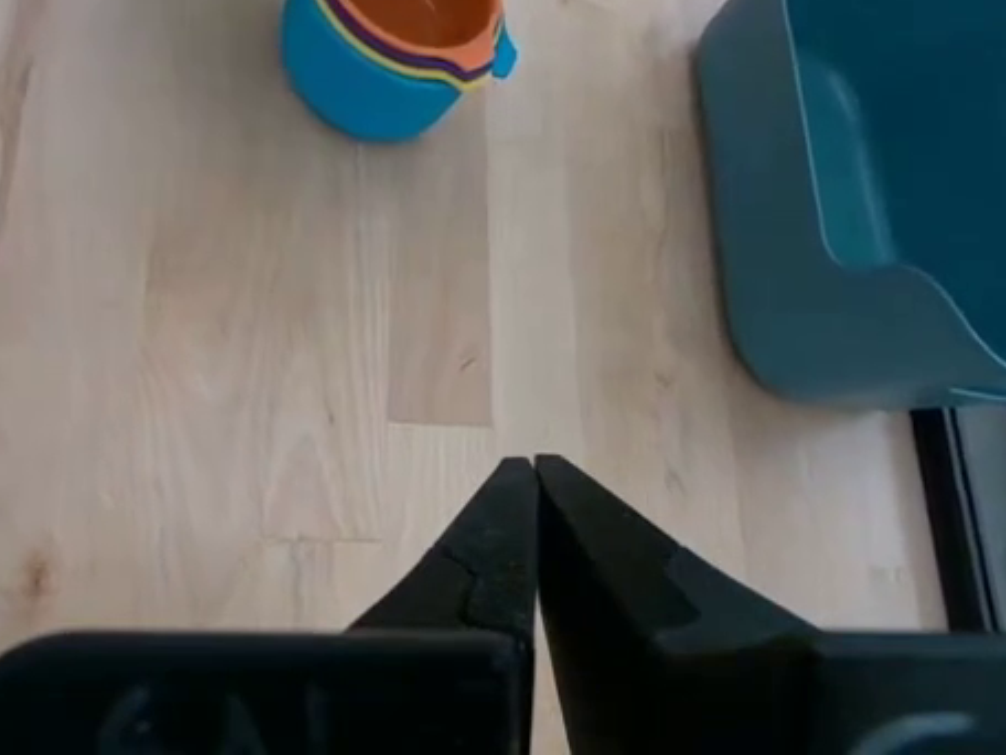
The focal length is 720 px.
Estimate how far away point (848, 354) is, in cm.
32.0
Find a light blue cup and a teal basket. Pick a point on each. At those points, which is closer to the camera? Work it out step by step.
Light blue cup: pixel (378, 104), depth ≈ 27.6 cm
Teal basket: pixel (883, 126), depth ≈ 47.8 cm
Compare the depths: 27.6 < 47.8
Closer: light blue cup
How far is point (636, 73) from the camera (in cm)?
40.4
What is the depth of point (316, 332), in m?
0.278
